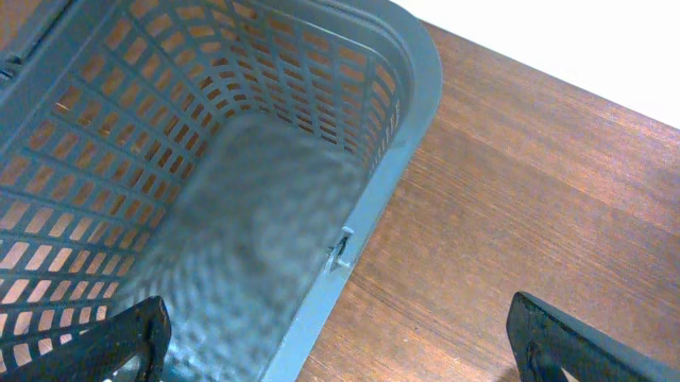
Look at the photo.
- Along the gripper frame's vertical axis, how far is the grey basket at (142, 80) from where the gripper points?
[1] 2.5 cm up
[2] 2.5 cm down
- 1
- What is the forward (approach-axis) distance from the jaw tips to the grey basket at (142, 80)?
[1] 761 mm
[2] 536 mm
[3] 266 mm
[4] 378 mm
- 3
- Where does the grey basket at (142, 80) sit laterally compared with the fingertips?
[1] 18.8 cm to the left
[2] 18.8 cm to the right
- 1
